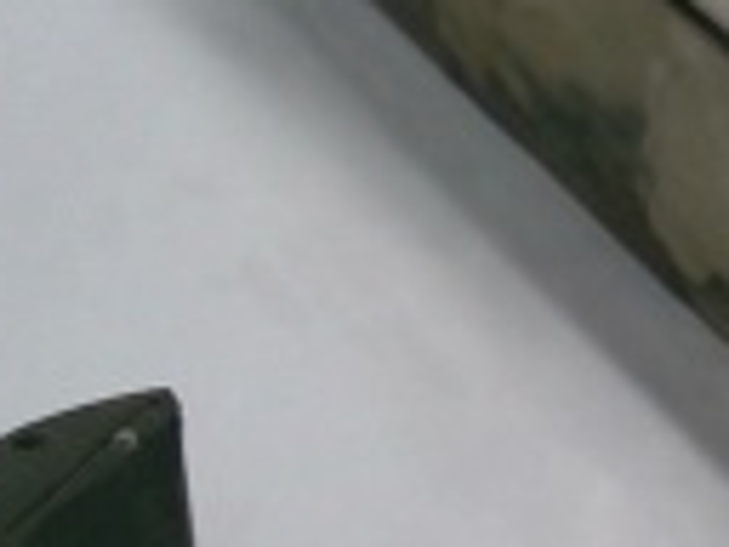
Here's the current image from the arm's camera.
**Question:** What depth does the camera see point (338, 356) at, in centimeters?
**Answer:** 25.0 cm.

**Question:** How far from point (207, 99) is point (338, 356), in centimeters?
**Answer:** 7.3 cm.

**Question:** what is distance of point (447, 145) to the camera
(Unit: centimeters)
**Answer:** 27.5 cm.

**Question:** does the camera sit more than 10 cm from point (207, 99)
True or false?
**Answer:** True.

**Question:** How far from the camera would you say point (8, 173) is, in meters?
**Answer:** 0.286 m.

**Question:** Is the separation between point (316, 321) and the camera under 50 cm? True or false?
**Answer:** True.

